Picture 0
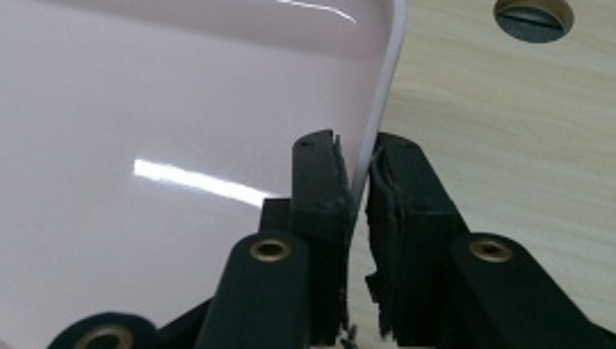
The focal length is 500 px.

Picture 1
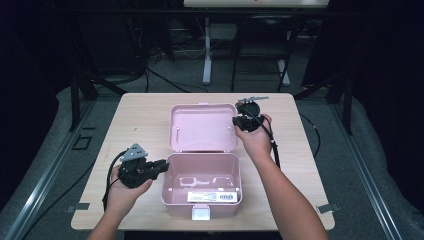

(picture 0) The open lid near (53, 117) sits 0.19 m from the camera.
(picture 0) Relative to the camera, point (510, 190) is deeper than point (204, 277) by 0.10 m.
